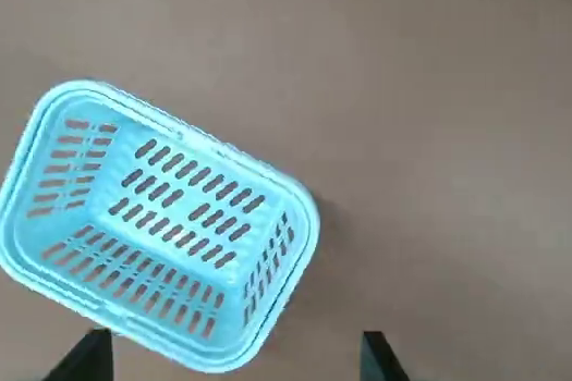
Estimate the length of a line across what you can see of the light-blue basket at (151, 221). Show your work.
Real span ≈ 32.1 cm
Opposite edges: (13, 159), (289, 296)
Apparent span = √((289 - 13)² + (296 - 159)²) = 308 px
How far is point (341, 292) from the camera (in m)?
0.63
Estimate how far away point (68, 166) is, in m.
0.52
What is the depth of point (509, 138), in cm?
58.7
